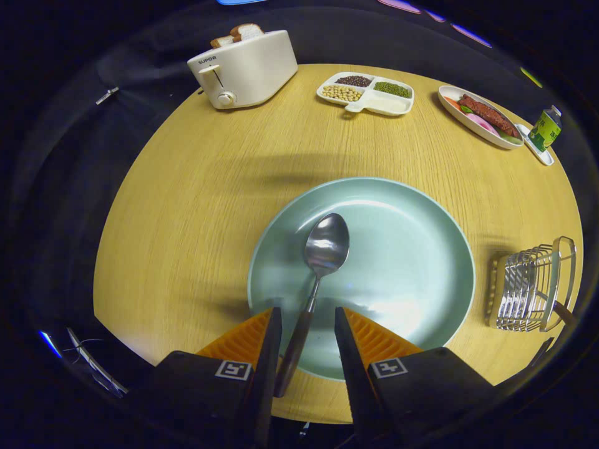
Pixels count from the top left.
Input: Tell me how far into the scene the pale green plate at [415, 261] sits, measured from the camera.
Output: Roughly 15.9 cm.
Input: Give an estimate of the distance between the round tabletop at [185, 206] and the surface at [321, 207].
Output: Roughly 19.3 cm.
Input: How far is the pale green plate at [415, 261] away from the surface at [182, 150]?
Output: Roughly 41.3 cm.
Input: Camera-wise, the spoon at [321, 261] or the round tabletop at [185, 206], which is closer?
Output: The spoon.
Input: Depth reading at the surface at [321, 207]?
Output: Roughly 18.8 cm.
Input: Could you estimate how far the surface at [182, 150] is from the camera?
Output: Roughly 30.8 cm.
